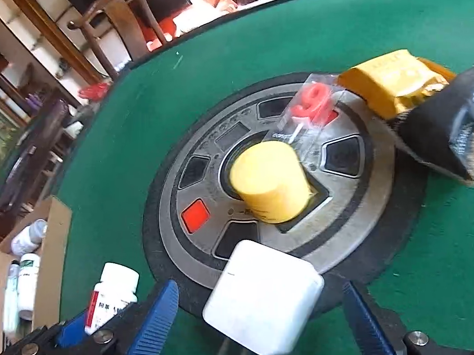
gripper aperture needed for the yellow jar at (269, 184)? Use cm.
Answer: 3.9
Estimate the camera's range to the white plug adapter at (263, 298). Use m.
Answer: 0.124
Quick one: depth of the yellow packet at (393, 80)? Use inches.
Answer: 6.2
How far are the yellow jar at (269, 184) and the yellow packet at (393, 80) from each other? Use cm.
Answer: 11.5
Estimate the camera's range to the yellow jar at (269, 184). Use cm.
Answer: 14.9
